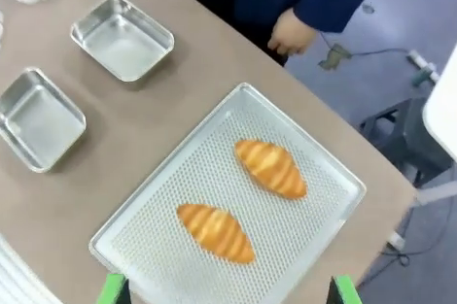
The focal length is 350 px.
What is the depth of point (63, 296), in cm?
53.1
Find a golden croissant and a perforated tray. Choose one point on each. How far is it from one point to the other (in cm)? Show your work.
Golden croissant: pixel (216, 230), depth: about 53.8 cm
Perforated tray: pixel (216, 299), depth: about 56.2 cm
Offset across the image: about 12.1 cm
Depth offset = 56.2 - 53.8 = 2.4 cm
Distance = sqrt(offset across the image^2 + depth offset^2) = sqrt(12.1^2 + 2.4^2) = 12.3 cm
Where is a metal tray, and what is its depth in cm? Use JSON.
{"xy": [39, 121], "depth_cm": 58.1}
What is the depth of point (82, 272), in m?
0.54
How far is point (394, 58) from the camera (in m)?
1.78
